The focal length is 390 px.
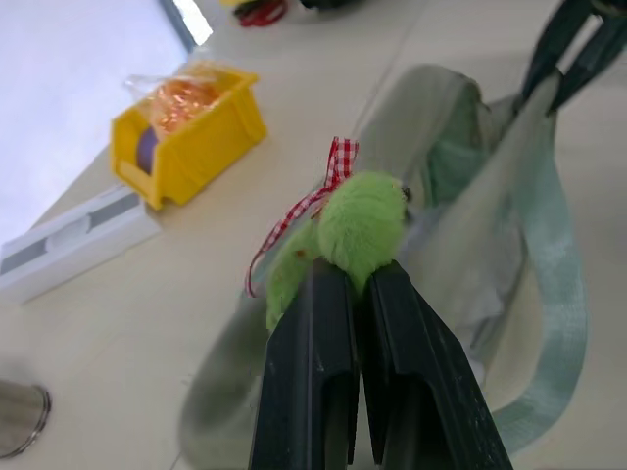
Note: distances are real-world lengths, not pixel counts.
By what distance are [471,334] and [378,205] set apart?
7.67 inches

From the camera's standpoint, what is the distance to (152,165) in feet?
1.290

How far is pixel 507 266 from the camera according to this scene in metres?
0.251

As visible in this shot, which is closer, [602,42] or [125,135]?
[602,42]

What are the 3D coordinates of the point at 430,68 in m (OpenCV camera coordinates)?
(0.062, -0.089, 0.204)

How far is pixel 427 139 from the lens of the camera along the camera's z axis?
0.191 m

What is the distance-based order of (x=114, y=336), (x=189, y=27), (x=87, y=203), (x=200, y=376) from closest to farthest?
(x=200, y=376), (x=114, y=336), (x=87, y=203), (x=189, y=27)

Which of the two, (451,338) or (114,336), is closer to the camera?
(451,338)

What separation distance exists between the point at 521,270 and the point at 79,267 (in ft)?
1.409

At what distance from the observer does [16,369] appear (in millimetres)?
377

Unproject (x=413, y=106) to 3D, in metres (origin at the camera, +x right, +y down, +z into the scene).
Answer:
(0.050, -0.065, 0.194)

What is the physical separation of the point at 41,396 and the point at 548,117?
43.1 centimetres

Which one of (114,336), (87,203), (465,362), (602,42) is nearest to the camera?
(465,362)

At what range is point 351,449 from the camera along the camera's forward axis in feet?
0.225

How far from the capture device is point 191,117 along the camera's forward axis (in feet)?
1.361

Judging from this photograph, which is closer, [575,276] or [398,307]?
[398,307]

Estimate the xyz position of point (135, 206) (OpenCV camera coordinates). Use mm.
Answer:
(-192, -32, 417)

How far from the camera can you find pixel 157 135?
1.370 feet

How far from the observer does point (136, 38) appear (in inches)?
31.95

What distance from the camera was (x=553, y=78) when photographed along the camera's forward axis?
0.181 m

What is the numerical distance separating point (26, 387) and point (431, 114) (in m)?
0.390

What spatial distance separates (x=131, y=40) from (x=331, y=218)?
2.975 ft

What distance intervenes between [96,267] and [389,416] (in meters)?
0.444
